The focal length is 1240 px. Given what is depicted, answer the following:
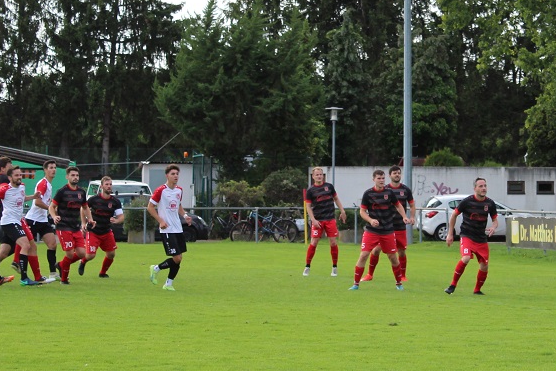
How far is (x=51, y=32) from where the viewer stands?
245ft

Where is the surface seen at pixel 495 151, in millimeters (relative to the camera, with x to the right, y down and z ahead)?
(12887, -2018, 72644)

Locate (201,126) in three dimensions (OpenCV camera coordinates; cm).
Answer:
(-332, -258, 5445)

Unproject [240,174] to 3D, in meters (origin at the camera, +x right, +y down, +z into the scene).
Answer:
(-1.63, -0.48, 54.47)

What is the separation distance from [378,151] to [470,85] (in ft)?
25.4

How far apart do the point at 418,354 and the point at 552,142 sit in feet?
166

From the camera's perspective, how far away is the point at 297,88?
180 feet

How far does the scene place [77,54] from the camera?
73888 mm

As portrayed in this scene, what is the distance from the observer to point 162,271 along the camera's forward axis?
24.5 meters

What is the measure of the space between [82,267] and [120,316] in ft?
23.1

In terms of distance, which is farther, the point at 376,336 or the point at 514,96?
the point at 514,96

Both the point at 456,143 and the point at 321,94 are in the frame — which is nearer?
the point at 321,94

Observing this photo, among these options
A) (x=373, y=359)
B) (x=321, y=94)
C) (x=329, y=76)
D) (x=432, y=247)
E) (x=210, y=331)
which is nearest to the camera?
(x=373, y=359)

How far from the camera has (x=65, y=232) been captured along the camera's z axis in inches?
825

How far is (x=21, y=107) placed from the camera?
75340 mm

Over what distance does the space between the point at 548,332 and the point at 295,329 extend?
281 cm

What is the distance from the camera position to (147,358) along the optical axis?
1137 cm

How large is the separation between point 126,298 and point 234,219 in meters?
23.3

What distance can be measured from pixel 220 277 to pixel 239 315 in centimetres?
768

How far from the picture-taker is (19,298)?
1809cm

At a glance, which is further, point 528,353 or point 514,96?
point 514,96

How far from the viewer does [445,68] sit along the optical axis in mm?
69654

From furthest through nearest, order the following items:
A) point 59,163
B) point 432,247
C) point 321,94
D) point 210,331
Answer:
point 321,94 > point 59,163 > point 432,247 > point 210,331
